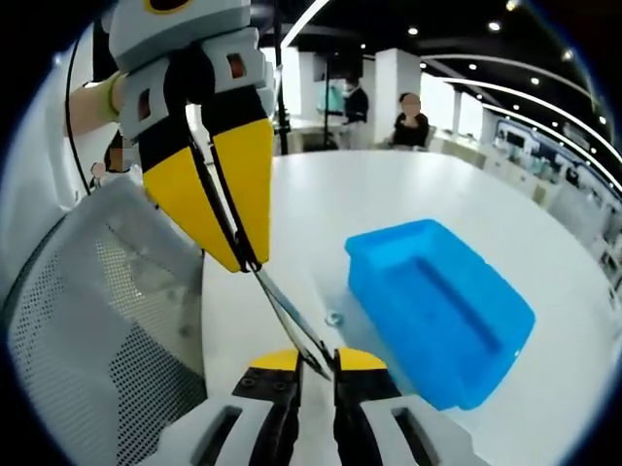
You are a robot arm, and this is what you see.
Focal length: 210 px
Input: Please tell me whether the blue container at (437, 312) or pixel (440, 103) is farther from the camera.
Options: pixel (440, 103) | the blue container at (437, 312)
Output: pixel (440, 103)
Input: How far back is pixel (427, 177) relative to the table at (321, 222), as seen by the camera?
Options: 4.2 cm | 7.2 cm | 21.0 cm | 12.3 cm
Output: 21.0 cm
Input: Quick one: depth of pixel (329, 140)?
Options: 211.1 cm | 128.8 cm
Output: 211.1 cm
